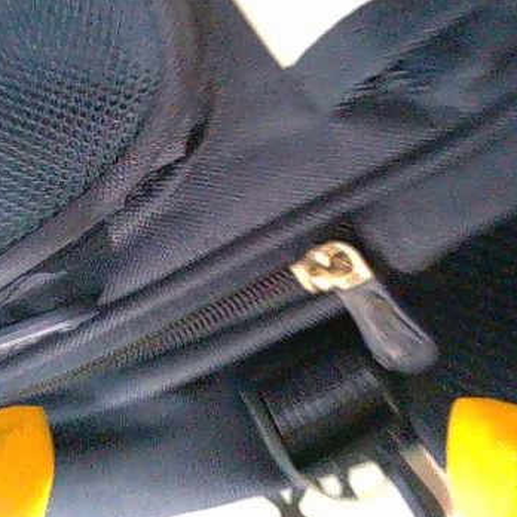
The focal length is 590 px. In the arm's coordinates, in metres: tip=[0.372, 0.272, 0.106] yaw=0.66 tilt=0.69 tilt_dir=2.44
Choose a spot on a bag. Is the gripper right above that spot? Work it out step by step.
Bag: pixel (314, 242)
Spot straight below the gripper: (277, 406)
Error right in the image ~ 0.011 m
Error up in the image ~ 0.036 m
Image right, in the arm's axes = (cos(yaw), sin(yaw)) = (cos(0.66), sin(0.66)) = (0.790, 0.613)
Image up, in the arm's axes = (-sin(yaw), cos(yaw)) = (-0.613, 0.790)
Move = error right * image right + error up * image up = 0.011 * (0.790, 0.613) + 0.036 * (-0.613, 0.790) = (-0.013, 0.035) m
Goal = tip + move = (0.372, 0.272) + (-0.013, 0.035) = (0.359, 0.307) m
Distance to move = sqrt((-0.013)**2 + 0.035**2) = 0.037 m
Lined up (within 0.02 m)? 0.037 >= 0.02, so no
